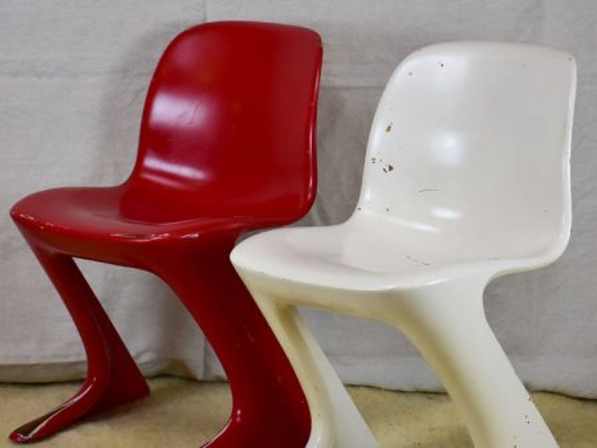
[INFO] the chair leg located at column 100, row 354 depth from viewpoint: 269 centimeters
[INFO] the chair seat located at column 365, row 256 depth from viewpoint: 232 centimeters
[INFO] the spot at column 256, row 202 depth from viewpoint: 259 centimeters
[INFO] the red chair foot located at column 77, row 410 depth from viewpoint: 269 centimeters
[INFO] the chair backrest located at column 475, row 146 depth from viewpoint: 246 centimeters
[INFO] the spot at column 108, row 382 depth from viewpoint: 272 centimeters
